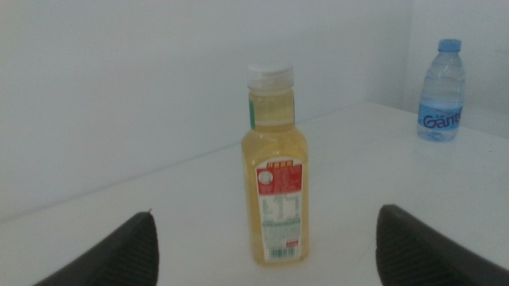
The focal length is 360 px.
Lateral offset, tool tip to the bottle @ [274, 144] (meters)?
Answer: From here, 0.014 meters to the right.
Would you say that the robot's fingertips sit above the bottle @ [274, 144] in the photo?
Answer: No.
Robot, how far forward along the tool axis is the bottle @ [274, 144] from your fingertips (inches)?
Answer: Still 7.4 inches.
